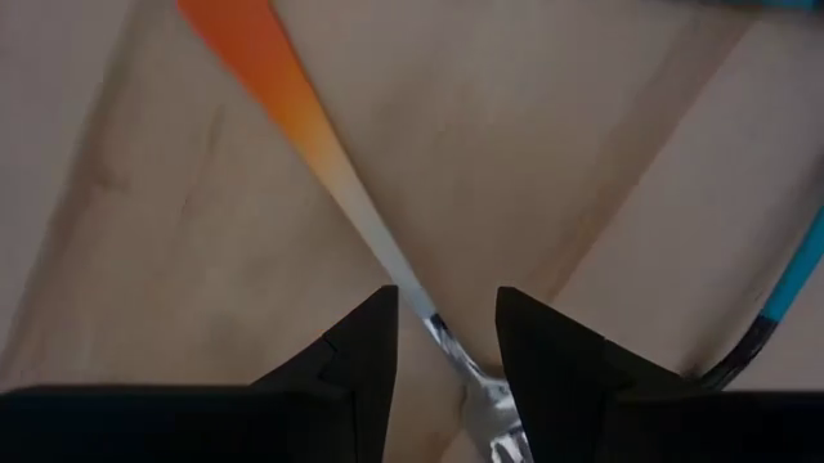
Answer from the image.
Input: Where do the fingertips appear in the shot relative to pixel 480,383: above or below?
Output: above
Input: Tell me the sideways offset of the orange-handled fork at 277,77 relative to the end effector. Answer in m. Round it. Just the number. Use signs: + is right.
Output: -0.05
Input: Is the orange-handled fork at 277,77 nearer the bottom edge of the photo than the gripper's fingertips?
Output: no
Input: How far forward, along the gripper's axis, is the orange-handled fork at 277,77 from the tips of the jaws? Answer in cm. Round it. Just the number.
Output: 2
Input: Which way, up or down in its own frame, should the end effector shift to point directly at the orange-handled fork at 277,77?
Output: up
